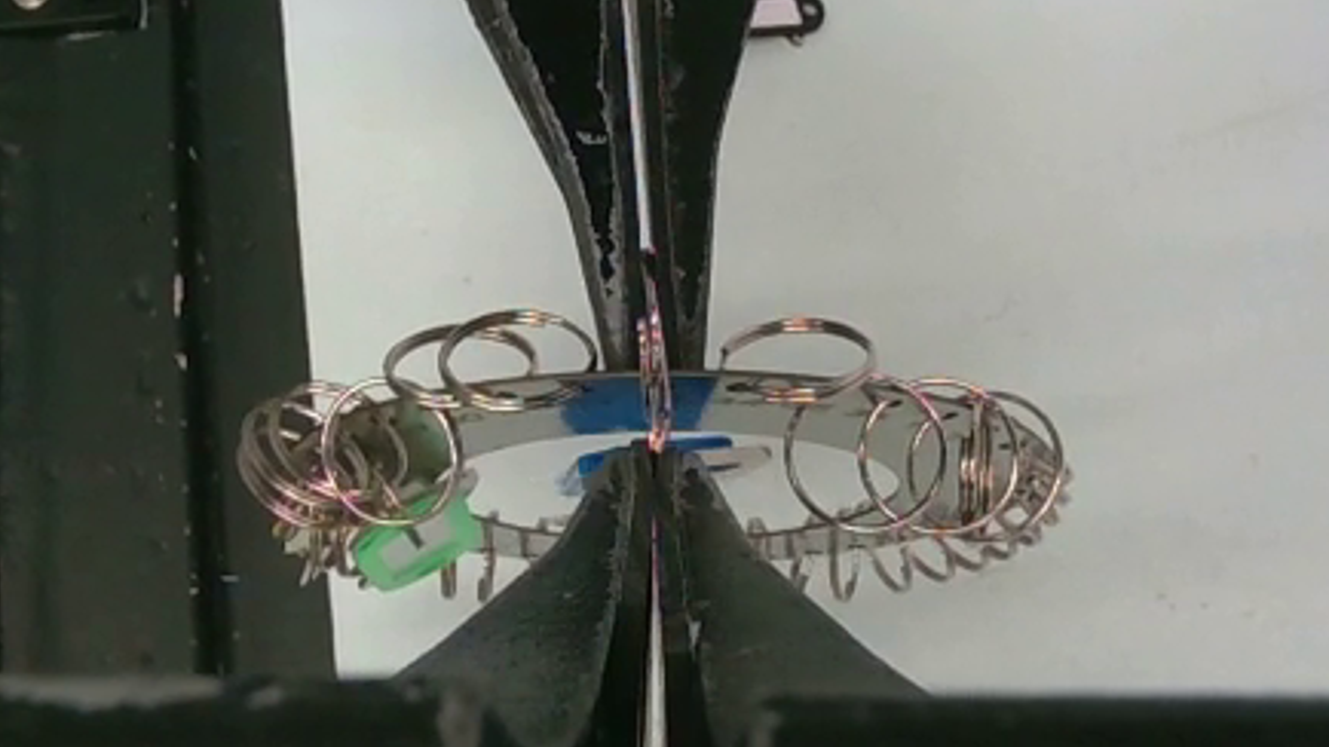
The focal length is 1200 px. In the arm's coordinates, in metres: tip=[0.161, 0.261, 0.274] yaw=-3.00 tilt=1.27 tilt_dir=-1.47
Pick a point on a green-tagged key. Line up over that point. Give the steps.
Green-tagged key: pixel (396, 558)
Going straight down, the gripper lands at: (568, 680)
Offset right in the image: about -0.037 m
Offset up in the image: about 0.000 m
Image right, in the arm's axes = (cos(yaw), sin(yaw)) = (cos(-3.00), sin(-3.00)) = (-0.990, -0.141)
Image up, in the arm's axes = (-sin(yaw), cos(yaw)) = (0.141, -0.990)
Move = offset right * image right + offset up * image up = -0.037 * (-0.990, -0.141) + 0.000 * (0.141, -0.990) = (0.037, 0.005) m
Goal = tip + move = (0.161, 0.261) + (0.037, 0.005) = (0.198, 0.266) m
Length of the move = sqrt(0.037^2 + 0.005^2) = 0.037 m
Lined up before moving (within 0.02 m)? 0.037 >= 0.02, so no
